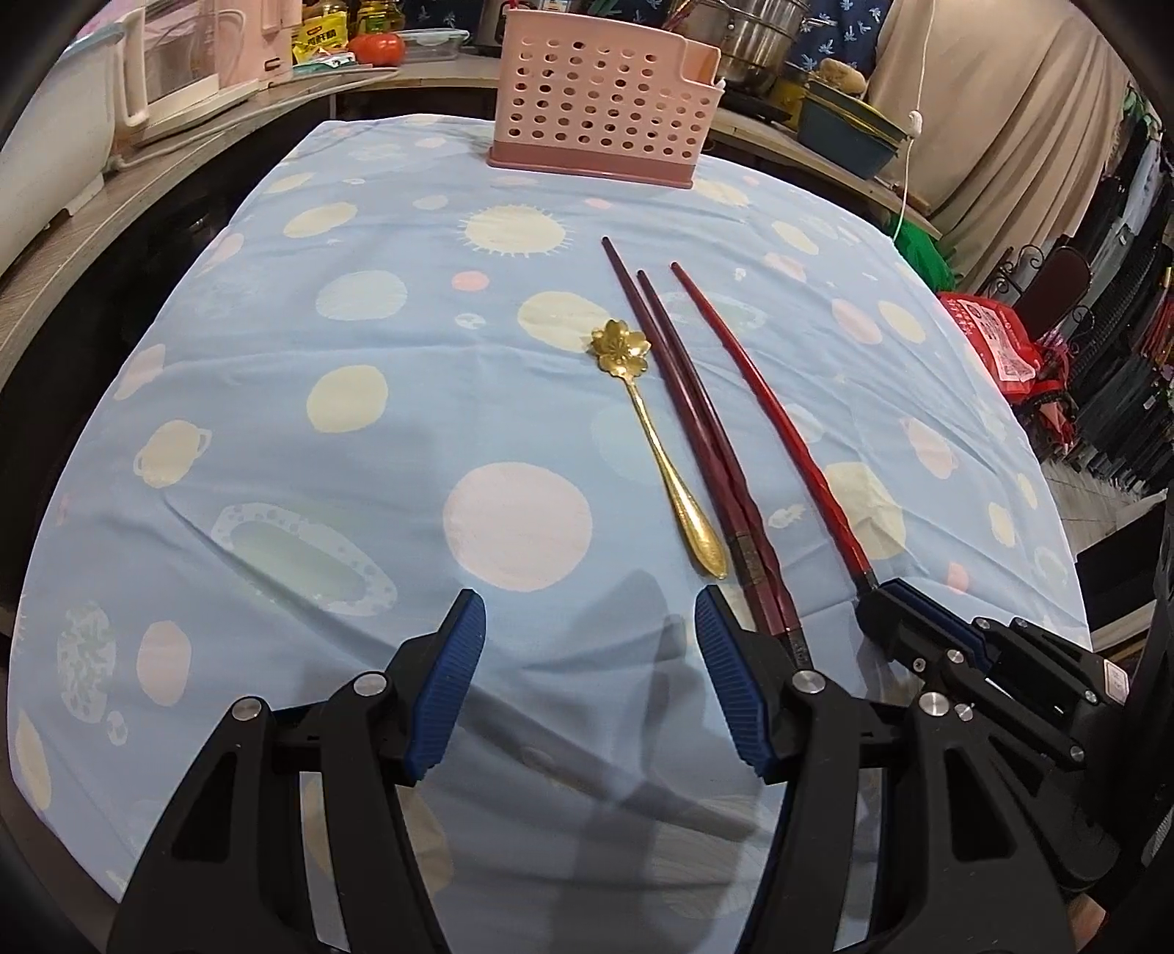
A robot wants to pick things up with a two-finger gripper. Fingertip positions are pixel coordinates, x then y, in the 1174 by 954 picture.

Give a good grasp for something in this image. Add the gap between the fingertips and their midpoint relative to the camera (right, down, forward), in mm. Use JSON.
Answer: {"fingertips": [[598, 307], [640, 391]], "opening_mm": 56, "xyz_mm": [13, -58, 197]}

